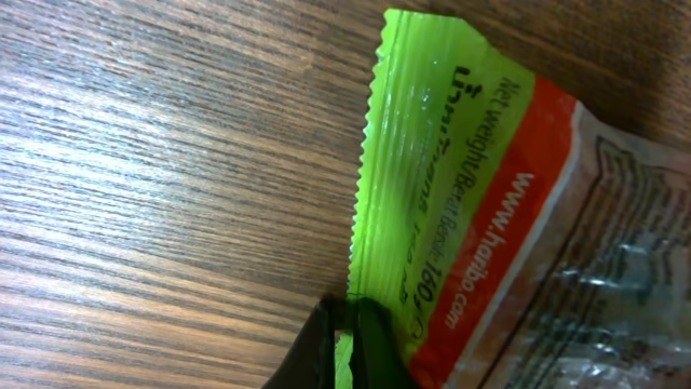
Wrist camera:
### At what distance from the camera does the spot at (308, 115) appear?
approx. 0.069 m

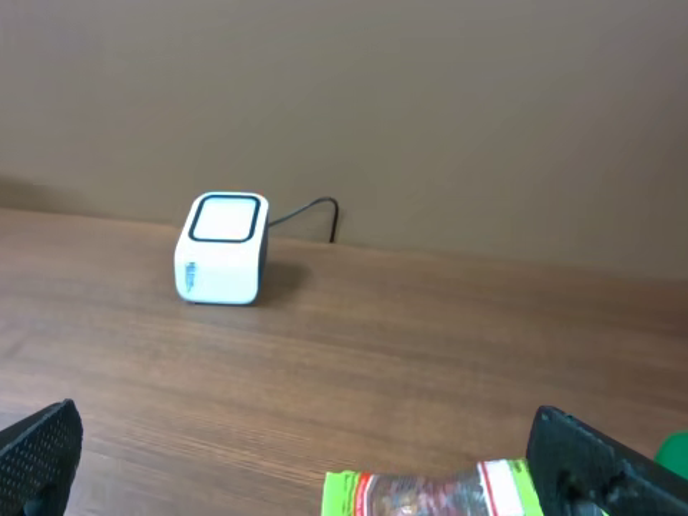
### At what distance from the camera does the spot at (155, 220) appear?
approx. 0.691 m

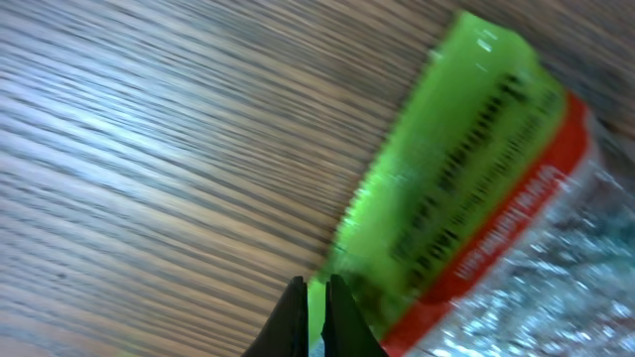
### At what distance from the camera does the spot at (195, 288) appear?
approx. 0.118 m

